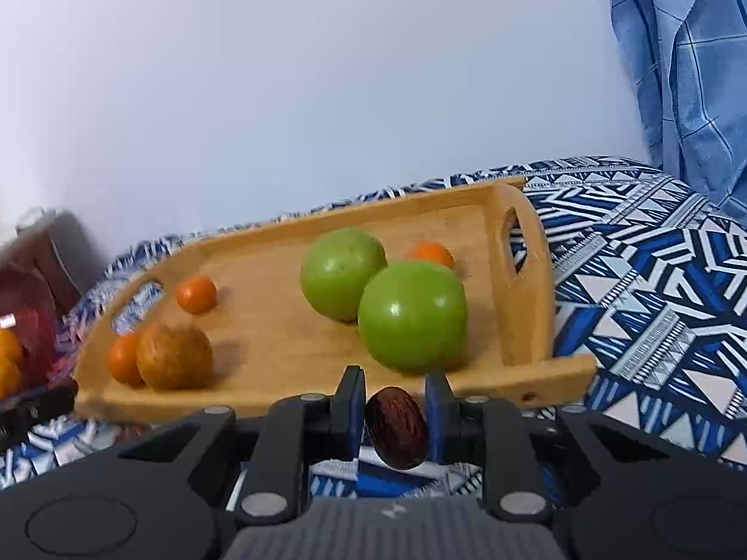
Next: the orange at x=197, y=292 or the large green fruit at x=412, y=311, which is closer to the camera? the large green fruit
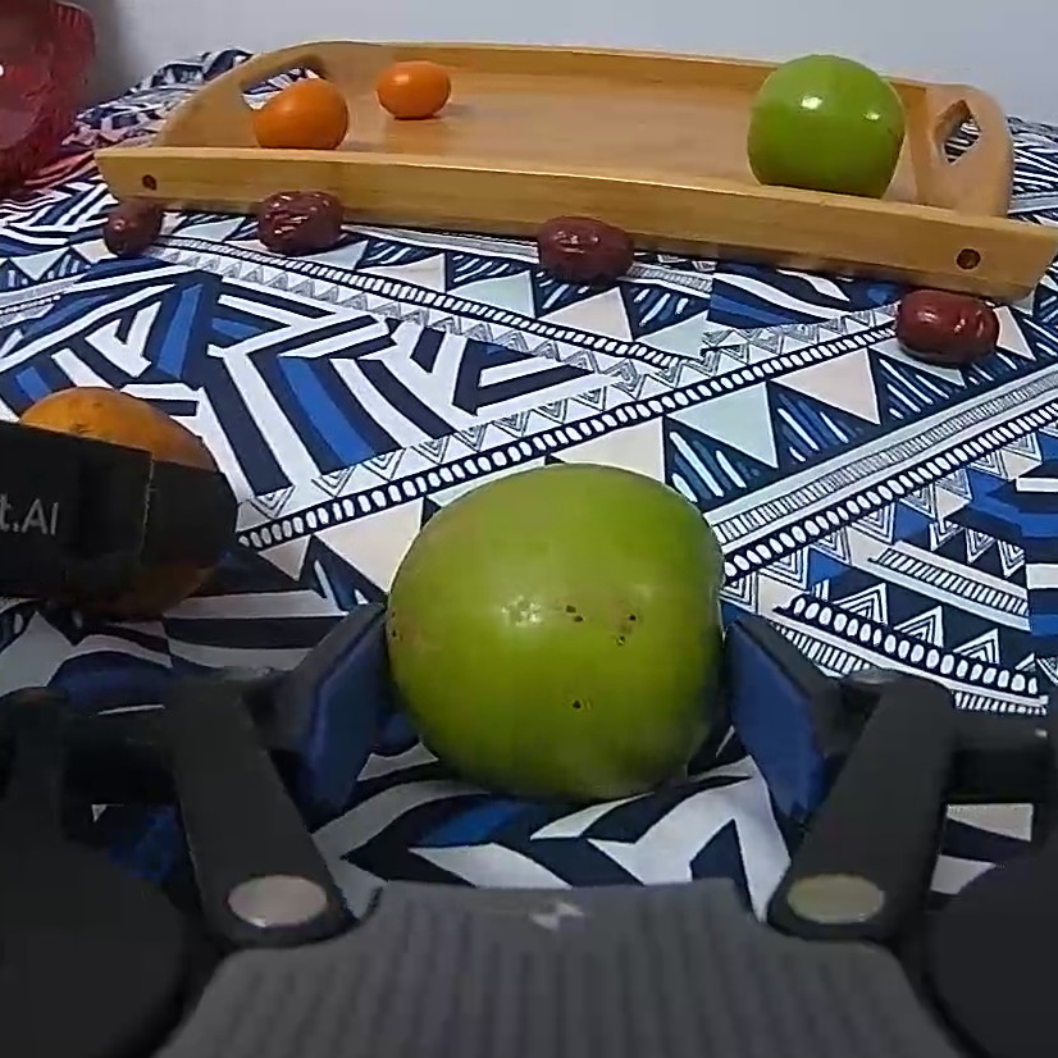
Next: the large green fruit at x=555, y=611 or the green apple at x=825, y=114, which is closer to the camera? the large green fruit
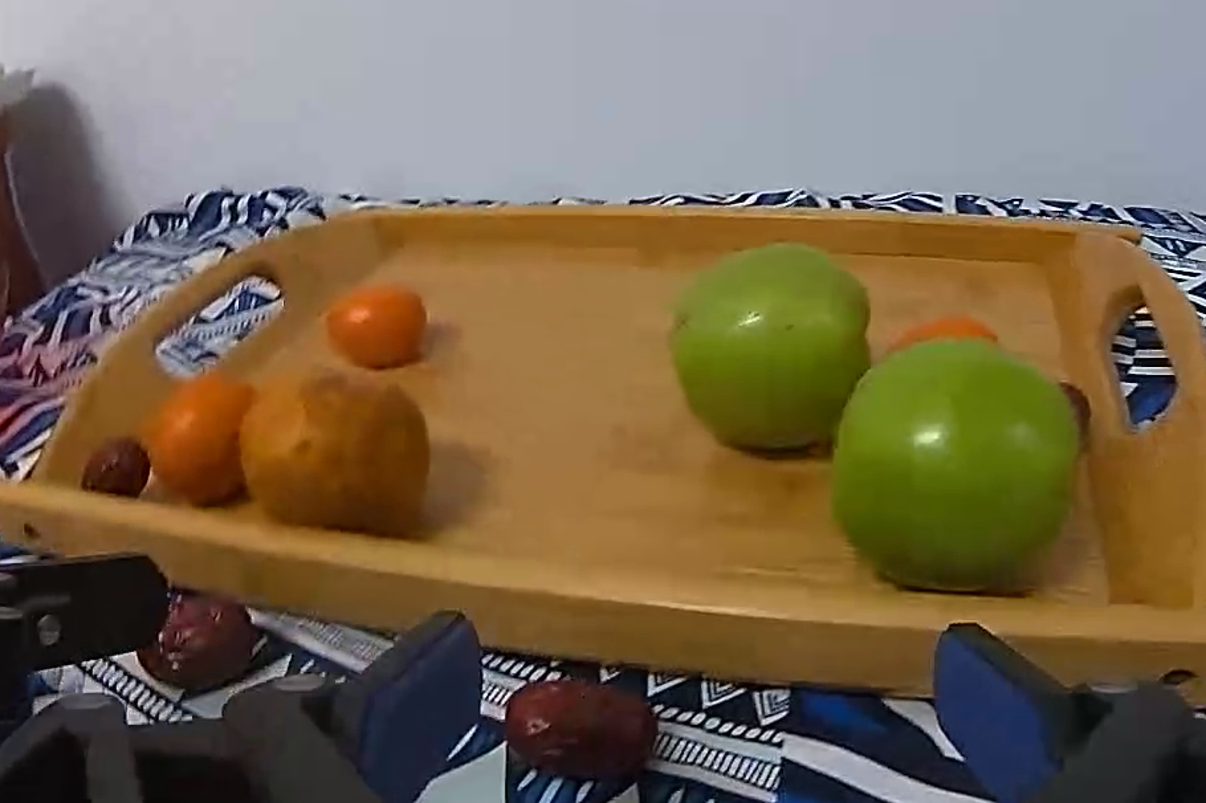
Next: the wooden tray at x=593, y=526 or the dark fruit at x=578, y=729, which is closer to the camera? the dark fruit
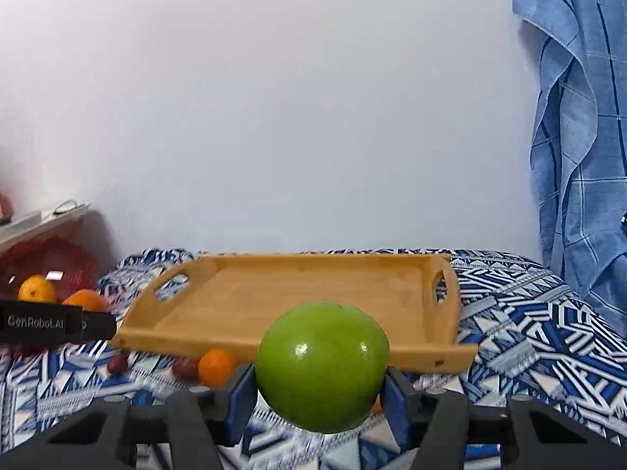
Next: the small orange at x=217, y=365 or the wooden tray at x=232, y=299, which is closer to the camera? the small orange
